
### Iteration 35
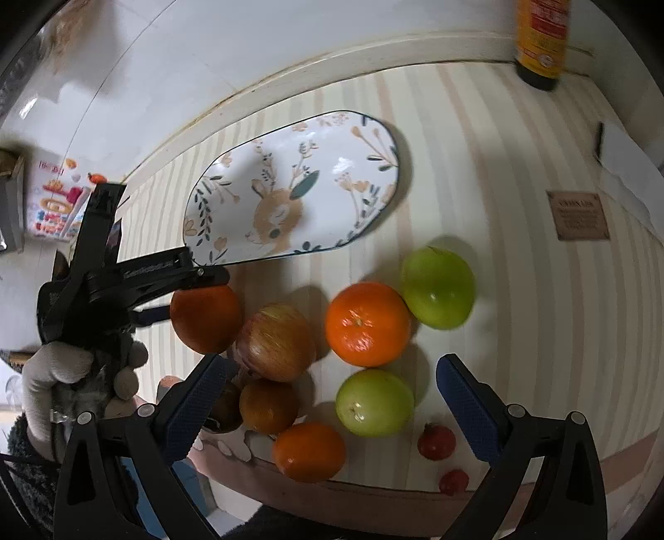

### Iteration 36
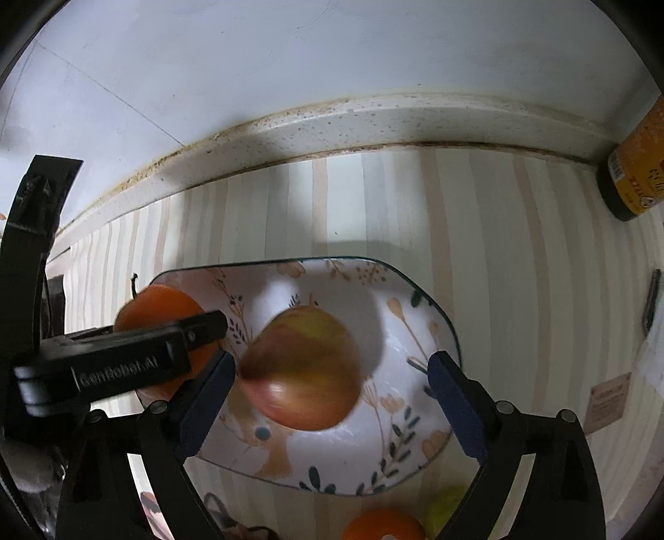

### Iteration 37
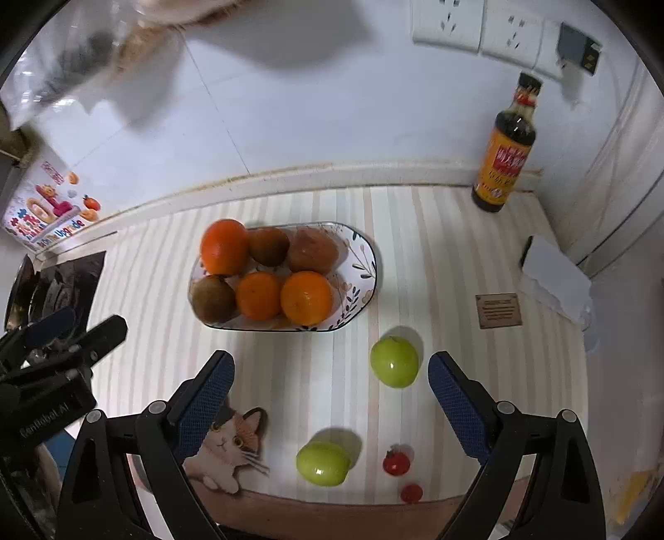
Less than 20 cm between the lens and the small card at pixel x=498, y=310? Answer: no
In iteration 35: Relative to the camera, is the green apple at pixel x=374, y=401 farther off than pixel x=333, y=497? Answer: no
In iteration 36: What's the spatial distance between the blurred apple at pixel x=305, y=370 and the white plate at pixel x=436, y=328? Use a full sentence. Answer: The estimated distance from the white plate at pixel x=436, y=328 to the blurred apple at pixel x=305, y=370 is 7.6 cm.
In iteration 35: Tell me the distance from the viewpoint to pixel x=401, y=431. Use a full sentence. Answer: Pixel x=401, y=431 has a depth from the camera of 19.2 cm.
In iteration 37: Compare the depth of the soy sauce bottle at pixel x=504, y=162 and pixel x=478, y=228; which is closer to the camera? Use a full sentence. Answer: Depth-wise, of the soy sauce bottle at pixel x=504, y=162 and pixel x=478, y=228, the nearer is the soy sauce bottle at pixel x=504, y=162.
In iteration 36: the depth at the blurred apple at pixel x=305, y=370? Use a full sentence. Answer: The depth of the blurred apple at pixel x=305, y=370 is 10.5 cm.
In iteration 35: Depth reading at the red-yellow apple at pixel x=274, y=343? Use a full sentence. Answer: The red-yellow apple at pixel x=274, y=343 sits 18.6 cm from the camera.
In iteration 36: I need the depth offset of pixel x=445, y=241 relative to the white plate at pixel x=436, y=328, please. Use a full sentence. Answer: How much farther pixel x=445, y=241 is than the white plate at pixel x=436, y=328 from the camera: 2.8 cm.
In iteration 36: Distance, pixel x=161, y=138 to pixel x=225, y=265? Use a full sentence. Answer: The segment joining pixel x=161, y=138 and pixel x=225, y=265 has a length of 13.2 cm.
